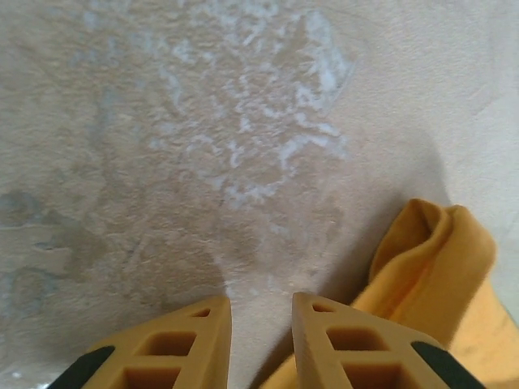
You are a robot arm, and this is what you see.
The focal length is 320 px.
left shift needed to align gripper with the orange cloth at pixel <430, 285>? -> no
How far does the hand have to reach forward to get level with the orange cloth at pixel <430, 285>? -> about 1.4 centimetres
